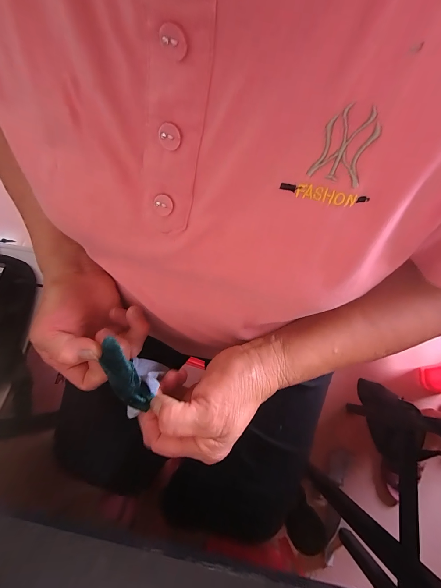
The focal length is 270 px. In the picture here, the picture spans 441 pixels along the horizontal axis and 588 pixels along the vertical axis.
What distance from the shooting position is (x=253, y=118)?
124 millimetres

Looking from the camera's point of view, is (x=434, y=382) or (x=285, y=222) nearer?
(x=285, y=222)

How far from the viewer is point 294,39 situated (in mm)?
104

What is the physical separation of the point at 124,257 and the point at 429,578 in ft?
2.478

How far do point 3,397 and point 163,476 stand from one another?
42.4 cm

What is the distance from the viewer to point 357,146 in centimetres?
12.2

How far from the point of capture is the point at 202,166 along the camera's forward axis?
0.476 ft

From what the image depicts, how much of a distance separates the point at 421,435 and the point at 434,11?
787 mm

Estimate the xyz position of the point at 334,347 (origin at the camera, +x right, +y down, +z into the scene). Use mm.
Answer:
(98, 46, 228)

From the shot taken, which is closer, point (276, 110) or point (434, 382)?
point (276, 110)

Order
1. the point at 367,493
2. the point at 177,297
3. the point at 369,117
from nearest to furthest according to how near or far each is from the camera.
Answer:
the point at 369,117 → the point at 177,297 → the point at 367,493

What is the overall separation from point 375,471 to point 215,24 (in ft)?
3.737

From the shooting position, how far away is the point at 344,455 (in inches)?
33.99

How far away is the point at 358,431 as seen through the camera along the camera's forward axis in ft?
3.028

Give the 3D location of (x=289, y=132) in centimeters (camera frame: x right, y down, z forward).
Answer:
(3.2, -7.5, 12.3)

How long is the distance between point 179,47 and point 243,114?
3.7cm

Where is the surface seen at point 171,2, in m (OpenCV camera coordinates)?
(-0.019, -0.113, 0.102)

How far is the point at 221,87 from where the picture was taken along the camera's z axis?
120 millimetres

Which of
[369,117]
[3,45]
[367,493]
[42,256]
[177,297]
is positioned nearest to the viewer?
[369,117]

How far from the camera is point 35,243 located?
26.8 cm

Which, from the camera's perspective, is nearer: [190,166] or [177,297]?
[190,166]

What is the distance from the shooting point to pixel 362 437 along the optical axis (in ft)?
3.001

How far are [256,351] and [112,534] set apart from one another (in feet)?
2.714
